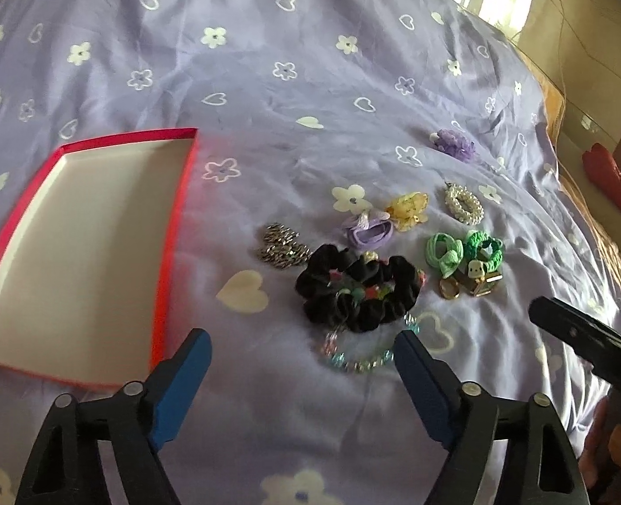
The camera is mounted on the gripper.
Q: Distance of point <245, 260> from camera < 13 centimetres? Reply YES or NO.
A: NO
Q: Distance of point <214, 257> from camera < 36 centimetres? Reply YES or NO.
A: YES
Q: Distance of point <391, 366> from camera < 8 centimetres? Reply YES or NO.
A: NO
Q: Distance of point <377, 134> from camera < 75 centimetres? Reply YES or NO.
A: YES
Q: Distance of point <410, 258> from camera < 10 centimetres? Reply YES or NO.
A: NO
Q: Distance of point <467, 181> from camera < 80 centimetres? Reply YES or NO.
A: YES
